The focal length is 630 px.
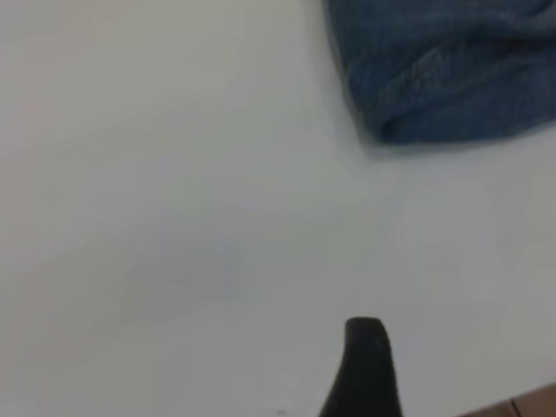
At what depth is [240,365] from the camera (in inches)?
16.64

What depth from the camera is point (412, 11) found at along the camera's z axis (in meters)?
0.507

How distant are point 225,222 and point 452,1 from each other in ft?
0.839

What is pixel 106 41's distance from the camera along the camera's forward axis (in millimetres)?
511

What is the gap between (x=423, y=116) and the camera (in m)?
0.476

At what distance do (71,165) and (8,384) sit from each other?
0.156 meters

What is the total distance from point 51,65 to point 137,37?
0.229 ft

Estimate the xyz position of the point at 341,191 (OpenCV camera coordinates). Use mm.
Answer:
(48, -13, 477)

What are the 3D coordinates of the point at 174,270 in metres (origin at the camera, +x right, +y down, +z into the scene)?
(-0.072, 0.043, 0.439)

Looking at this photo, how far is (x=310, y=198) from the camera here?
47.2cm

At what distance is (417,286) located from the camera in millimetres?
453

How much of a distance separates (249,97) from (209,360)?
0.206 m

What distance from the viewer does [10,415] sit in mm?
402

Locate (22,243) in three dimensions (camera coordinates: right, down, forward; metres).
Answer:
(-0.175, 0.024, 0.442)

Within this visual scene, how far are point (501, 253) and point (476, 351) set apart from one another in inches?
3.06

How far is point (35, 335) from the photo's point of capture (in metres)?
0.419

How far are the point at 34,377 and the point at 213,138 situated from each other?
206 mm

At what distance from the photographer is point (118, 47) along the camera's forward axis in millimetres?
510
